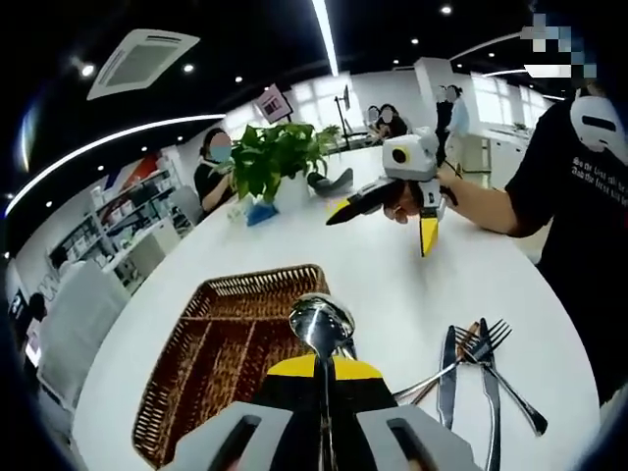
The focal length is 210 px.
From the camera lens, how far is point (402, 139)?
0.241 m

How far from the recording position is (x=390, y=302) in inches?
10.95

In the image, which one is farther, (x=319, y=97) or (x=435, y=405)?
(x=319, y=97)

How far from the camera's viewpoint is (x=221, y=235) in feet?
2.312

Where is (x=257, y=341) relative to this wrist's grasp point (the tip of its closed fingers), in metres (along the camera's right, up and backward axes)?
(-0.084, -0.062, -0.115)

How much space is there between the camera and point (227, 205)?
3.714 ft

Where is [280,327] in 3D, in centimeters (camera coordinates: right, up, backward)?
(-5.8, -9.3, -25.1)

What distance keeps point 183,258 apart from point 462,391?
2.801 feet

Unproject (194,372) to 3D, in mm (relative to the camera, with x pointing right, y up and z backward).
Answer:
(-174, -157, -202)

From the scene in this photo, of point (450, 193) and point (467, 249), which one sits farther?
point (467, 249)

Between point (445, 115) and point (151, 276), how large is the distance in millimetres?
4049

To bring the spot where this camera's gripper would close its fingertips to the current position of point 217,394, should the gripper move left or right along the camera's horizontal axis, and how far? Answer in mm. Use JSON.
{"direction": "left", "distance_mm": 140}

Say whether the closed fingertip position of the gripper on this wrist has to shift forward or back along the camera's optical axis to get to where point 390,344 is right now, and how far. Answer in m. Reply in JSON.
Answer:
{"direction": "forward", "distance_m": 0.101}

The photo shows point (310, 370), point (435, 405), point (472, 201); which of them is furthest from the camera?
point (472, 201)

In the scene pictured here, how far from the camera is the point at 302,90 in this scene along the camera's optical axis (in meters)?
3.633

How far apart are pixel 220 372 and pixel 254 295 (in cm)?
15.4

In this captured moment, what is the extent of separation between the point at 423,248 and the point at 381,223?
274 millimetres

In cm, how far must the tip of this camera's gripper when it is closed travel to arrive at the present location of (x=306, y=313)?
1.6

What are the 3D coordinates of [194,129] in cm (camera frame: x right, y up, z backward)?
(-335.9, 323.5, -381.7)

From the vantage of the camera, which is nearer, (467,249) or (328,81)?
(467,249)

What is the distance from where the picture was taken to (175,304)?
1.350ft

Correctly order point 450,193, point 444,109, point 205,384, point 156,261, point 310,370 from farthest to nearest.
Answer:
point 444,109 > point 156,261 > point 450,193 > point 205,384 > point 310,370

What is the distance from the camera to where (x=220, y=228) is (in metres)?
0.792

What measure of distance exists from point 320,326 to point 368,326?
0.155 metres

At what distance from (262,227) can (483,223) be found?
2.004 feet

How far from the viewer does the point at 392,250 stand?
372 mm

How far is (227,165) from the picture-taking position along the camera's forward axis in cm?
56.3
